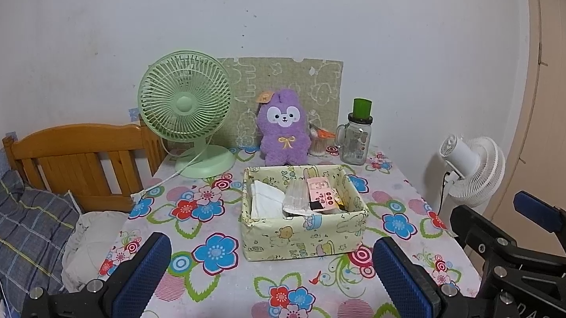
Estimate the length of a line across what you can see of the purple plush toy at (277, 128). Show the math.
Physical size ≈ 13.0 cm
Opposite edges: (261, 131), (307, 125)
Apparent size = √((307 - 261)² + (131 - 125)²) = 46 px
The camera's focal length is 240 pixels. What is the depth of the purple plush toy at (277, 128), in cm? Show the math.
Distance from the camera = focal length · physical size / apparent size = 240 · 13.0 / 46 = 67.8 cm
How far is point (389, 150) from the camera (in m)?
0.833
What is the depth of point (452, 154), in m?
0.667
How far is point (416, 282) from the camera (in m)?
0.070
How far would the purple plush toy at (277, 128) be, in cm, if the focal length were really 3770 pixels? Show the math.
Distance from the camera = focal length · physical size / apparent size = 3770 · 13.0 / 46 = 1065.4 cm
